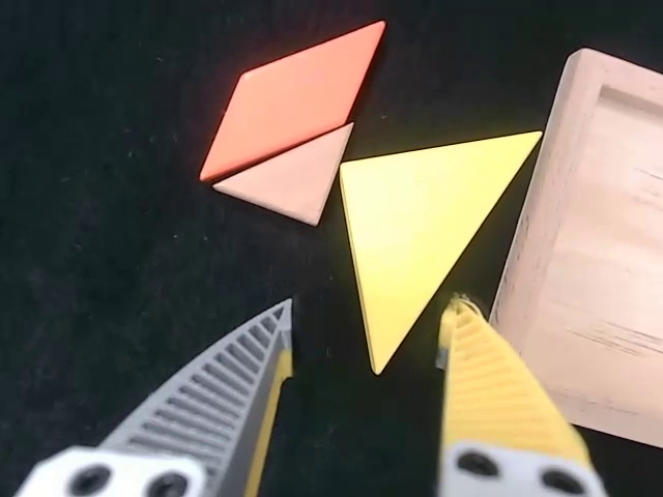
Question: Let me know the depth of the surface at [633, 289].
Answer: 160 mm

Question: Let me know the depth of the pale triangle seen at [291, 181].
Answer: 145 mm

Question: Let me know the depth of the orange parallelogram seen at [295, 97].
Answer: 143 mm

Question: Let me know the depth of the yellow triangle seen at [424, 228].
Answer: 148 mm

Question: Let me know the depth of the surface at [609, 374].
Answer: 160 mm

